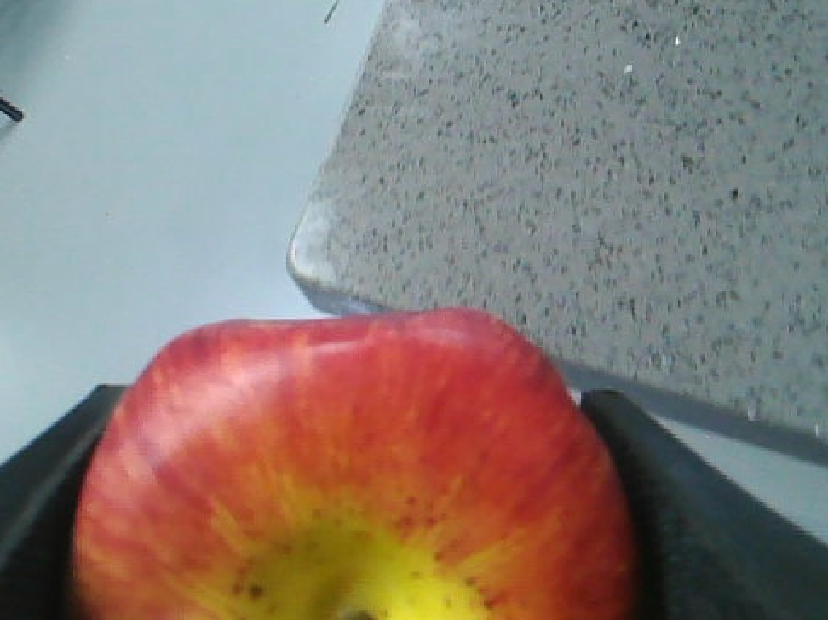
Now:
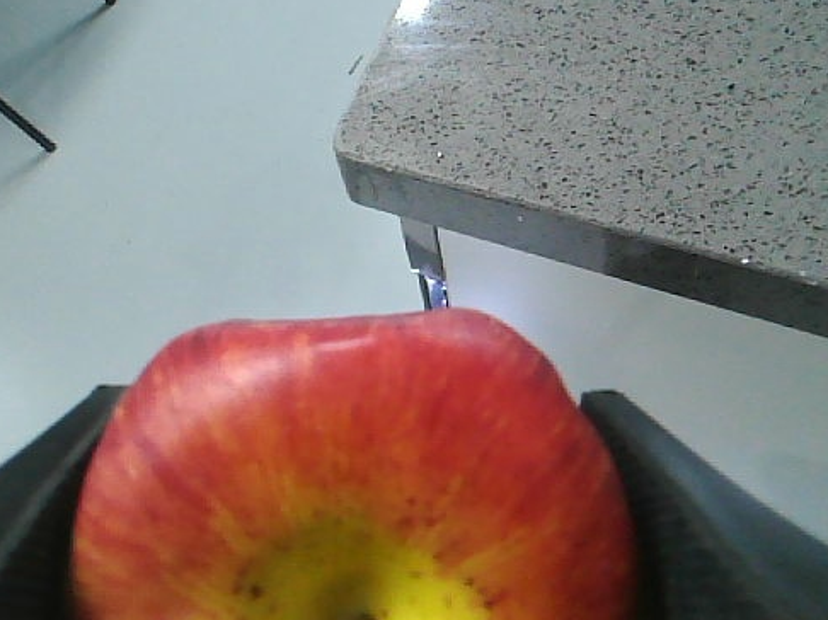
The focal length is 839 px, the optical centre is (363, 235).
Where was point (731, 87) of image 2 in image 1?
[734, 193]
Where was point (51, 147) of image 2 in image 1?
[18, 115]
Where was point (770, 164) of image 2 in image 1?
[780, 292]
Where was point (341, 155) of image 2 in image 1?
[297, 281]
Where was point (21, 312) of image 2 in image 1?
[1, 294]
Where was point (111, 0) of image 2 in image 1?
out of view
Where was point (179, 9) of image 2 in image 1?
out of view
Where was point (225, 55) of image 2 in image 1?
[193, 8]
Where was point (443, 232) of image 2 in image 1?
hidden
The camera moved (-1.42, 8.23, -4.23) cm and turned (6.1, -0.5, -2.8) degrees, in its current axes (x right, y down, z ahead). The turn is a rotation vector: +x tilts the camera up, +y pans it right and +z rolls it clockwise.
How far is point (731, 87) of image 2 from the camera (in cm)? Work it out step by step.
Same point in image 1: (734, 193)
Lens distortion: small
Corrected for the turn = (734, 193) rotated by (-6.1, 0.5, 2.8) degrees = (743, 301)
Parallax in y = 301 - 87 = 214 px
Pixels from centre = 301 - 235 = 66 px
Depth = (focal length · move down - pixels from centre · move ahead) / parallax = (839 · 8.23 - 66 · (-4.23)) / 214 = (6904.97 - (-279.18)) / 214 = 7184.15 / 214 = 33.6 cm
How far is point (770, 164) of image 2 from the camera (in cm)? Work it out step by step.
Same point in image 1: (780, 292)
Lens distortion: small
Corrected for the turn = (780, 292) rotated by (-6.1, 0.5, 2.8) degrees = (790, 404)
Parallax in y = 404 - 164 = 240 px
Pixels from centre = 404 - 235 = 169 px
Depth = (focal length · move down - pixels from centre · move ahead) / parallax = (839 · 8.23 - 169 · (-4.23)) / 240 = (6904.97 - (-714.87)) / 240 = 7619.84 / 240 = 31.7 cm
